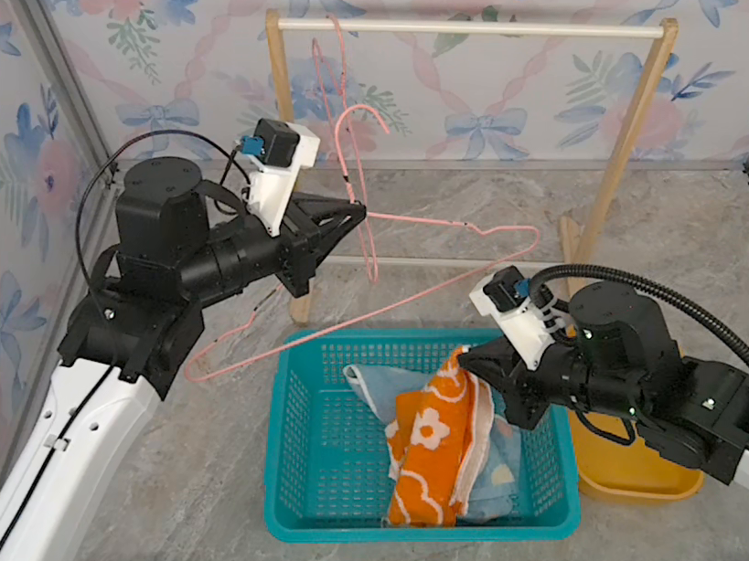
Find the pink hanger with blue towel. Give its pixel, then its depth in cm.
(329, 87), 114.3 cm
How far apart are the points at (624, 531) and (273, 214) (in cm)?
60.7
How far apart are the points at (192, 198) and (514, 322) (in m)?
0.310
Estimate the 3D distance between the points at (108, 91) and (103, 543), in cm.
70.6
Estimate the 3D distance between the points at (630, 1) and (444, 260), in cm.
48.4
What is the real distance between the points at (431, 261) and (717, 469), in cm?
62.2
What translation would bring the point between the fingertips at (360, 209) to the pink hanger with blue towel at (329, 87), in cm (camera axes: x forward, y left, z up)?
48.3, 7.4, 22.4
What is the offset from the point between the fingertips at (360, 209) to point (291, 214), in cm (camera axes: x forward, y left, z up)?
-7.1, 5.7, -0.7
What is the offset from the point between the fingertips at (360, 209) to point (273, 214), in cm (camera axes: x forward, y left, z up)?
-8.5, 6.9, -0.7
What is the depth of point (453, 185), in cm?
121.1
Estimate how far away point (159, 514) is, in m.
0.854
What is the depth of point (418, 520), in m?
0.781
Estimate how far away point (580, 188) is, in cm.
119.8
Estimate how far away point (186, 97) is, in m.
1.156
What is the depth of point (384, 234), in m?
1.139
